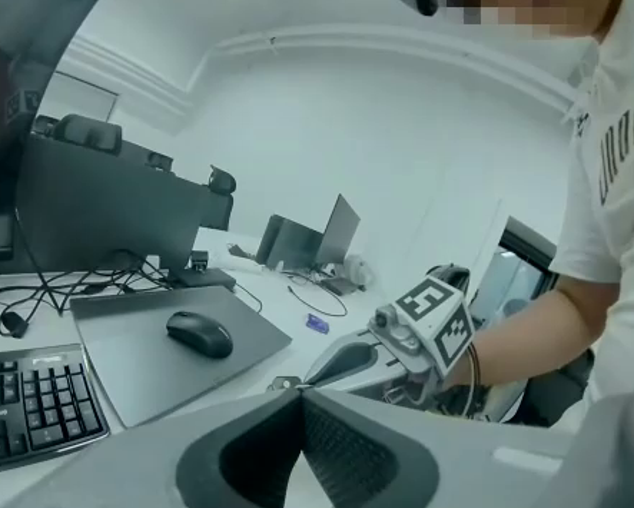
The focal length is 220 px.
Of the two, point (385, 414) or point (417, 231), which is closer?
point (385, 414)

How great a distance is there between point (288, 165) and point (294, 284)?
158.9 centimetres

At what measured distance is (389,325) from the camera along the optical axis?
231 mm

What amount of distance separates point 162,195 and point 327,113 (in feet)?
6.928

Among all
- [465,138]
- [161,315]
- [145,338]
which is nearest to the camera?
[145,338]

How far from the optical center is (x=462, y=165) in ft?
5.254

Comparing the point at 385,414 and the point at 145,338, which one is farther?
the point at 145,338

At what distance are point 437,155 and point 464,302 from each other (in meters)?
1.931

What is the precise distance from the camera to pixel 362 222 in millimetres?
1862

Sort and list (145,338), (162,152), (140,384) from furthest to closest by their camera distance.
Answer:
1. (162,152)
2. (145,338)
3. (140,384)

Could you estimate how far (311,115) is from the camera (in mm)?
2098

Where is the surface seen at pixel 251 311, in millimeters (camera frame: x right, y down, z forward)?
(-160, 138, 496)

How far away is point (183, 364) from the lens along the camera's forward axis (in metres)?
0.249

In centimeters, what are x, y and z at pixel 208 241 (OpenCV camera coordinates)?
(-54.4, -7.5, 101.6)

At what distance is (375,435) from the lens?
5.2cm

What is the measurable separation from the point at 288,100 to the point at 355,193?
1389 millimetres

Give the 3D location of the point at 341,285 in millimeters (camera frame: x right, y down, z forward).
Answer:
(149, 189, 1299)

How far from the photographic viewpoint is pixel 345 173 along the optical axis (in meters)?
1.941

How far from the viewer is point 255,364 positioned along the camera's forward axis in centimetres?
33.9

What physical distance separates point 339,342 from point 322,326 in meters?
0.394

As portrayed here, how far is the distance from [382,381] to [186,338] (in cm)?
28.9

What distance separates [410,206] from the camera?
1737 mm

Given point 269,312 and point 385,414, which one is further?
point 269,312
